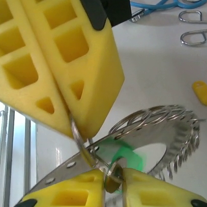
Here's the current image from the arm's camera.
Which sits closer to the camera, the point at column 201, row 198 or the point at column 163, row 100, in this frame?
In the depth comparison of the point at column 201, row 198 and the point at column 163, row 100, the closer one is the point at column 201, row 198.
Find the distance between the point at column 57, row 100 and the camera.
The point at column 57, row 100 is at a depth of 67 millimetres.
Give the depth of the point at column 150, row 95 relative to the camera.
The scene depth at the point at column 150, row 95 is 324 millimetres.
Depth comparison between the point at column 158, row 202 and the point at column 4, row 192: which is farther?
Of the point at column 158, row 202 and the point at column 4, row 192, the one farther from the camera is the point at column 4, row 192.
Camera distance of the point at column 48, row 171?
The point at column 48, row 171 appears at a camera distance of 287 millimetres.
